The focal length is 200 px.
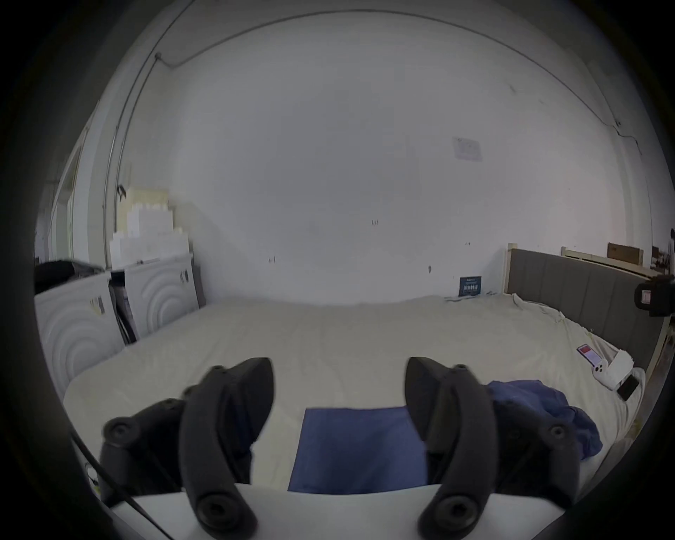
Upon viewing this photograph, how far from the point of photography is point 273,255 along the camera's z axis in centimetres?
120.4

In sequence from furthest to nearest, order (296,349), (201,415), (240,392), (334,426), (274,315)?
(274,315) > (296,349) > (334,426) > (240,392) > (201,415)

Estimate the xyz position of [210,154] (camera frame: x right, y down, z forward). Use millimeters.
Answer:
(-946, -865, 1112)

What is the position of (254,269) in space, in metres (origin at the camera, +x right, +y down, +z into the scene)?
(-0.552, -0.011, 1.233)

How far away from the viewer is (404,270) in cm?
114.7

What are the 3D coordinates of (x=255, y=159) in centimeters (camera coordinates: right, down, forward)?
(-54.4, -73.2, 110.0)

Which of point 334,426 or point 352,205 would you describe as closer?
point 334,426

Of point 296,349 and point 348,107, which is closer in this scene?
point 296,349

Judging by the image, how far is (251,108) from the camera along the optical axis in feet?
3.354

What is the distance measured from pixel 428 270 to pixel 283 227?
3.012ft

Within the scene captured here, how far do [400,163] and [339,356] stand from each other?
42.36 inches

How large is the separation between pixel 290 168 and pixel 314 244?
50.1cm

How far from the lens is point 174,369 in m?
0.457

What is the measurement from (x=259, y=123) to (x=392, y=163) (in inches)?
36.62

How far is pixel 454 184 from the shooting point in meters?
1.026

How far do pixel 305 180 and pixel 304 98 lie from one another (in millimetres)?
615

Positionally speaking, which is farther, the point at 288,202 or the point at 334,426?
the point at 288,202

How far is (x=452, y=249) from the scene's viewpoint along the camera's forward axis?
1.100 m

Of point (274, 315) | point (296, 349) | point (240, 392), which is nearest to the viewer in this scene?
point (240, 392)

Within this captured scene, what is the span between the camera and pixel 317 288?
1212 mm

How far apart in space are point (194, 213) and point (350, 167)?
3.845ft

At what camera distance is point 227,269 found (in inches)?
49.29

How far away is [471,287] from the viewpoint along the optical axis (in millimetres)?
1127
